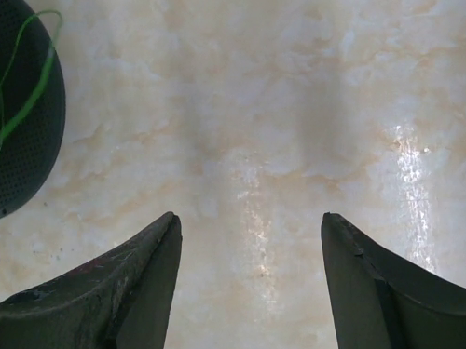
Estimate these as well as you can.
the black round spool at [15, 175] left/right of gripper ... left
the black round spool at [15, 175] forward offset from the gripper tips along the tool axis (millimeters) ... 114
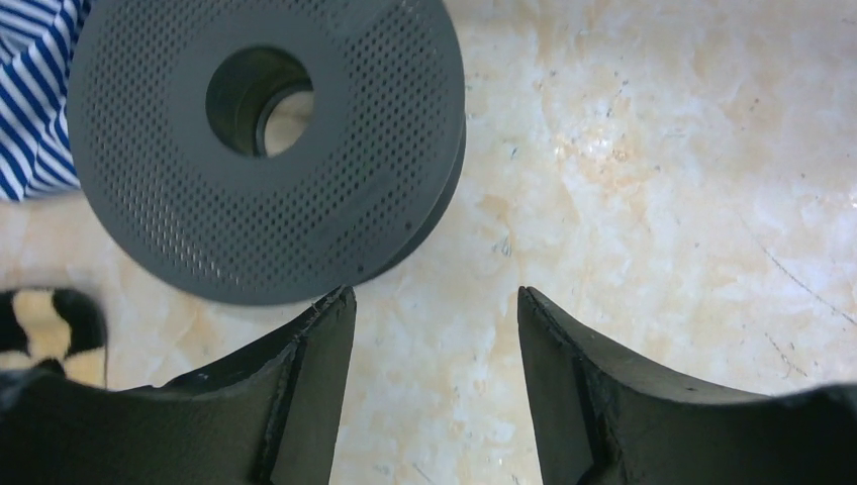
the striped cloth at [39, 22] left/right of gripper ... left
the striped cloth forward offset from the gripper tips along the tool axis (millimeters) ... 173
